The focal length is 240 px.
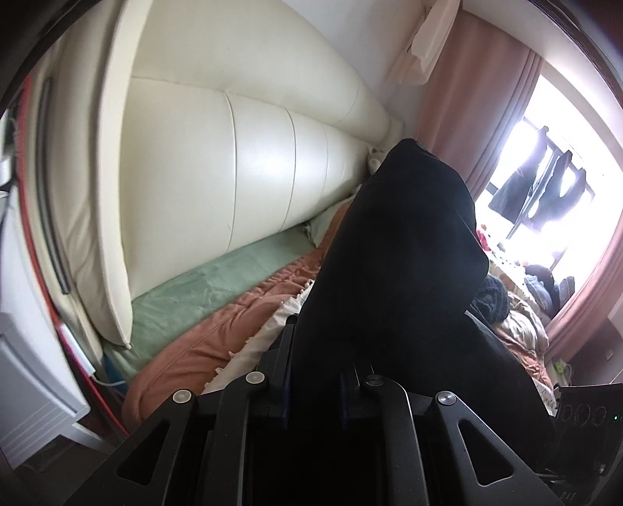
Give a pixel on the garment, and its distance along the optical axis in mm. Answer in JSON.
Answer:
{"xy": [393, 272], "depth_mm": 99}

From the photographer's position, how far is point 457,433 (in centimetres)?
4.6

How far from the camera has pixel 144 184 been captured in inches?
10.22

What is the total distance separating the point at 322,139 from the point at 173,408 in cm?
78.2

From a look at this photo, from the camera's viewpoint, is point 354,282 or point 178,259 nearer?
point 354,282

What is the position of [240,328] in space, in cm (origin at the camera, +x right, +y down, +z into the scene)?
(-13.9, 11.2, 43.6)

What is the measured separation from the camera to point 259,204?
20.76 inches

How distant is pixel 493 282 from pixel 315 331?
1.353 m

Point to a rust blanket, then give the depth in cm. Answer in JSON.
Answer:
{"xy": [217, 342], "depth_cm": 38.8}

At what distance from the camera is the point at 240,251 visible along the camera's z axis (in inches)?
25.18

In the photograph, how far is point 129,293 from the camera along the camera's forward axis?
0.296m

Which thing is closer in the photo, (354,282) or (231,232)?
(354,282)

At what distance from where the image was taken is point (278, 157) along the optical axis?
0.511 metres

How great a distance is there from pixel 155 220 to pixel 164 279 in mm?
137

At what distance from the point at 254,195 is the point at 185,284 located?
24.5 cm

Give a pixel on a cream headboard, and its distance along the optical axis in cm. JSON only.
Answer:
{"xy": [241, 162], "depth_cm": 41.4}

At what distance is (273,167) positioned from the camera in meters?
0.511

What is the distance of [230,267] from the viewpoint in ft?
1.866

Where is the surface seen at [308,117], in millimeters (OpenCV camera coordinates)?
(-14, -443, 591)

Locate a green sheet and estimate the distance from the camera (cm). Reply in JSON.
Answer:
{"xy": [210, 288], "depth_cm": 48.8}

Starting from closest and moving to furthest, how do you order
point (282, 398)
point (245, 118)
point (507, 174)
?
point (282, 398) < point (245, 118) < point (507, 174)
